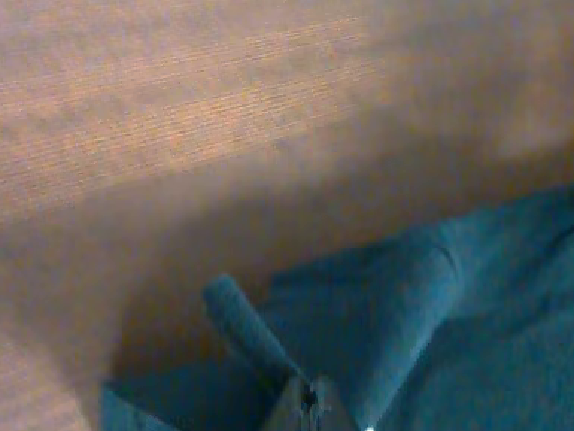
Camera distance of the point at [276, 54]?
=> 27.4 centimetres.
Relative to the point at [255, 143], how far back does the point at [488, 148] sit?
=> 5.4 centimetres.
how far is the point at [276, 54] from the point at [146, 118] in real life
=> 8.2 centimetres.
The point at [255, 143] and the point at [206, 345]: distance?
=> 10.6 centimetres.
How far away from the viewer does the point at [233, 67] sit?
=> 26.4 centimetres.
